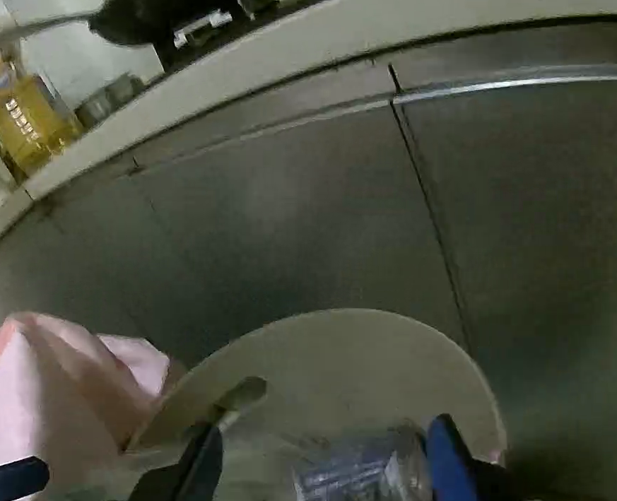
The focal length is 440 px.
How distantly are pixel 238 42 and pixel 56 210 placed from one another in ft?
2.09

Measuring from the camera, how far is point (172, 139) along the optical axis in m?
0.46

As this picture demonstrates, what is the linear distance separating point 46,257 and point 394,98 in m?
0.77

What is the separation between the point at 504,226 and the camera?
31.5cm

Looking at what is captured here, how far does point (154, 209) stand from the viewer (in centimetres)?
57.2

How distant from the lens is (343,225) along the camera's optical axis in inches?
16.10

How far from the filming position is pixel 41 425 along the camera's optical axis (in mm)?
240

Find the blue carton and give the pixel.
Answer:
(355, 490)

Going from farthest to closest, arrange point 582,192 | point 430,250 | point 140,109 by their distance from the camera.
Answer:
point 140,109
point 430,250
point 582,192

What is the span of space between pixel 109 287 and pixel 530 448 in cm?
84.0

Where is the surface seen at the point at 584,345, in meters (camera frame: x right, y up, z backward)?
(0.250, -0.077, -0.330)

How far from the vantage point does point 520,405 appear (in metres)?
0.42

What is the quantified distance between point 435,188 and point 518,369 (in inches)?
8.29

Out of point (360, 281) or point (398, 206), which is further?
point (360, 281)

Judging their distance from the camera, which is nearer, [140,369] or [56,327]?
[56,327]

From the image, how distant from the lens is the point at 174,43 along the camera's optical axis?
2.157 feet

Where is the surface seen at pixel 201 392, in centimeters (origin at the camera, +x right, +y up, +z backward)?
(-7.4, -9.5, -27.8)

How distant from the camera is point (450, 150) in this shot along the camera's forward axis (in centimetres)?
30.4
